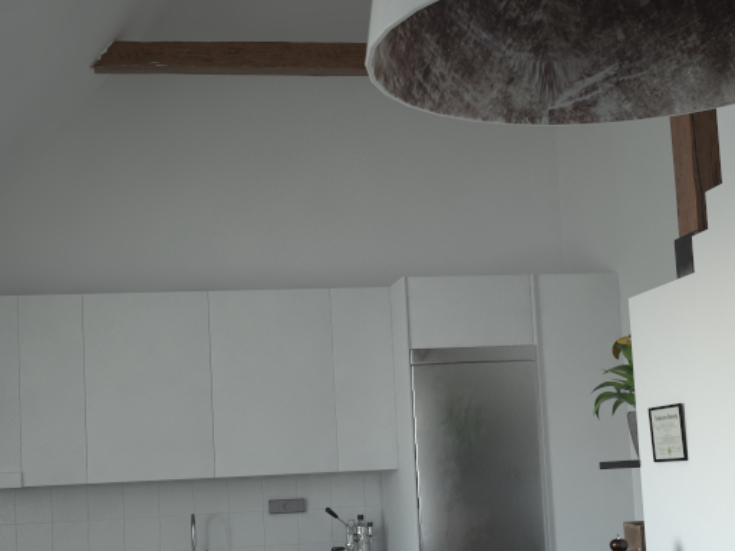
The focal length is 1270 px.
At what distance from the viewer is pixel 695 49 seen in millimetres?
1985

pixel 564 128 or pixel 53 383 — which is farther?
pixel 564 128

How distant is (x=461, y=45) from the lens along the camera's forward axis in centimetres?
196

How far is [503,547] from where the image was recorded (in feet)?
19.4

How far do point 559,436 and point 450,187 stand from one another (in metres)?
1.61

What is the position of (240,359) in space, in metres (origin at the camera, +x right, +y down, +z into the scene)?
(-0.62, 0.41, 6.15)

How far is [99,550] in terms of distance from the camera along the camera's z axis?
6.32m

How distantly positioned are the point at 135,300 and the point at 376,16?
4659 millimetres

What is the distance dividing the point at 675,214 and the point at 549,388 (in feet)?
3.48

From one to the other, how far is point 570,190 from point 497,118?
501cm

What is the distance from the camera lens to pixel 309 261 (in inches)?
267

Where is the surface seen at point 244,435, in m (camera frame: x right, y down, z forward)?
(-0.59, 0.77, 6.09)

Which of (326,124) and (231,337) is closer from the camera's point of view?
(231,337)

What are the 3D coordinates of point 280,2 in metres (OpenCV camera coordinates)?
(-0.47, -1.47, 6.98)

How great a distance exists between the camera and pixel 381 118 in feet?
22.9

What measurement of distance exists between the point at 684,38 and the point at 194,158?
4967 millimetres

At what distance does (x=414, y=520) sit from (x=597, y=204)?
1.89 m

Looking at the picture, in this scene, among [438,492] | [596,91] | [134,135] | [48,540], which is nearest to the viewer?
[596,91]

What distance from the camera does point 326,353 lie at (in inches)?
245

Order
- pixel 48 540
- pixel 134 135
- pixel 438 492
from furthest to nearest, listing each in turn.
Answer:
pixel 134 135 → pixel 48 540 → pixel 438 492

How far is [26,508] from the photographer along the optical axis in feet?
20.6

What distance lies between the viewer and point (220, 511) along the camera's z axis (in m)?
6.47

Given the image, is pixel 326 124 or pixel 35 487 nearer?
pixel 35 487
